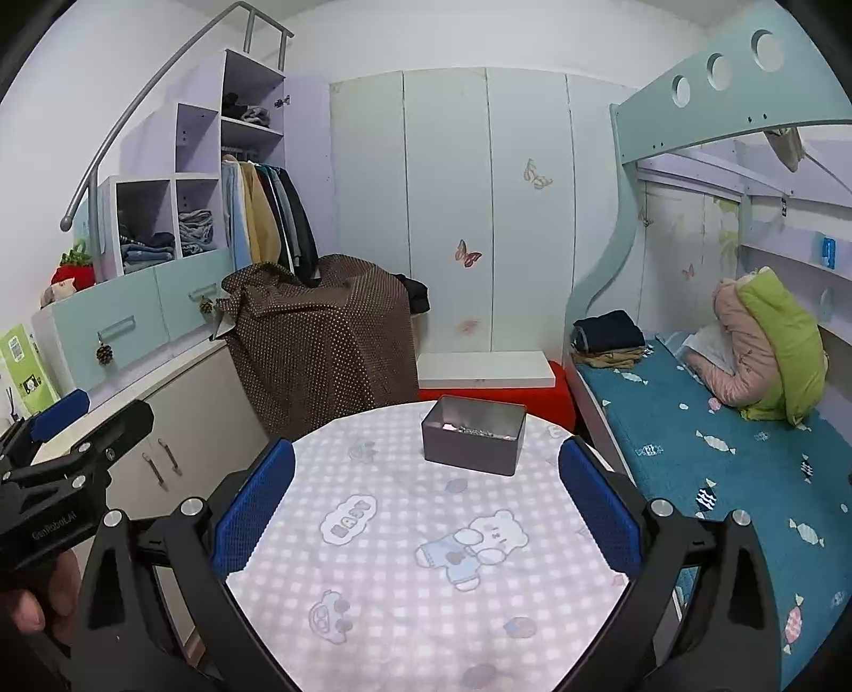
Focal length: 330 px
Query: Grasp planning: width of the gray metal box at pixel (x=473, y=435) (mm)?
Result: 145 millimeters
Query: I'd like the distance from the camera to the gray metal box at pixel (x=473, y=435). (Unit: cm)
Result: 43.8 centimeters
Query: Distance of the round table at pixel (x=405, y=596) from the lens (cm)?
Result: 27.4 centimeters
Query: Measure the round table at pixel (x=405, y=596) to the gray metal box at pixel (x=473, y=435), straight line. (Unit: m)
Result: 0.234 meters
